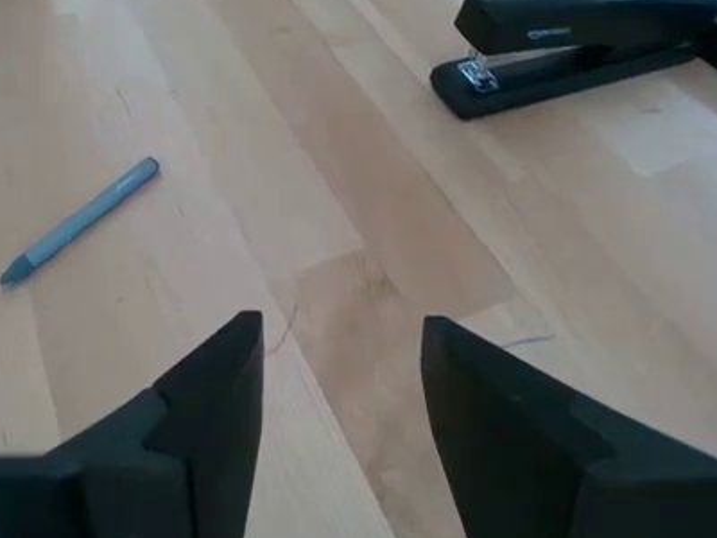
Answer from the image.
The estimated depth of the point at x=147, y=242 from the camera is 0.24 metres.
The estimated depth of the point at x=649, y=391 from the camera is 0.23 metres.
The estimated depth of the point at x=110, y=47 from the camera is 0.32 metres.
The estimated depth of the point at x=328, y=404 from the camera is 0.21 metres.
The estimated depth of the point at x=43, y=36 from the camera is 0.32 metres.
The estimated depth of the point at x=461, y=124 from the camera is 0.31 metres.
